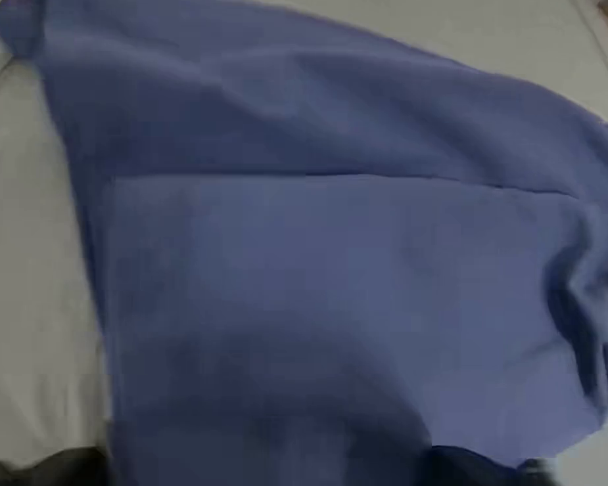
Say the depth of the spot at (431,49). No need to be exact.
I'd estimate 20 centimetres.
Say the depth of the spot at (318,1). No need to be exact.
I'd estimate 18 centimetres.
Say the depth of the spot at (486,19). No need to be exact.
I'd estimate 25 centimetres.
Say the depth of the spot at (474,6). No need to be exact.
I'd estimate 26 centimetres.
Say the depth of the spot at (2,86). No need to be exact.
I'd estimate 12 centimetres.
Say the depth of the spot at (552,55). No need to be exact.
I'd estimate 28 centimetres.
